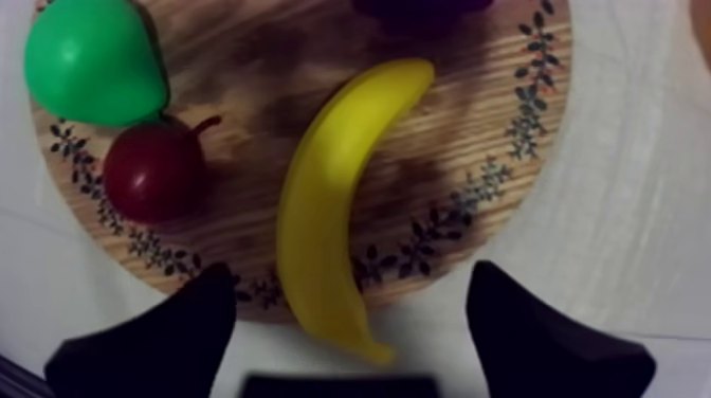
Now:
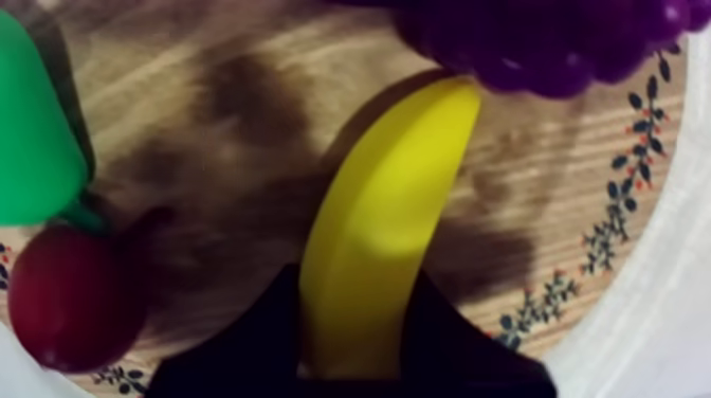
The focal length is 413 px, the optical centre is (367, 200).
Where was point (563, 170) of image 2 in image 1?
[477, 80]
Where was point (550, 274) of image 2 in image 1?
[484, 159]
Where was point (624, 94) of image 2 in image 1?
[515, 25]
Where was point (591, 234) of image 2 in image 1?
[511, 127]
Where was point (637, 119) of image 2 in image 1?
[530, 41]
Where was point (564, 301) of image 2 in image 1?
[501, 182]
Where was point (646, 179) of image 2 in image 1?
[550, 85]
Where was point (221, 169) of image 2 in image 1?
[252, 92]
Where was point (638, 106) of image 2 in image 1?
[529, 32]
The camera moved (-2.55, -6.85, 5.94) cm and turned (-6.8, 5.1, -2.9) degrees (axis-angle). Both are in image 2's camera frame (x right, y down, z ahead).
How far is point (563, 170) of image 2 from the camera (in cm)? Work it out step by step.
In image 1: (477, 80)
Lens distortion: too large to triangulate
Estimated depth ≈ 12.8 cm
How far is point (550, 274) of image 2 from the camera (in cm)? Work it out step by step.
In image 1: (484, 159)
Lens distortion: too large to triangulate
Estimated depth ≈ 13.9 cm
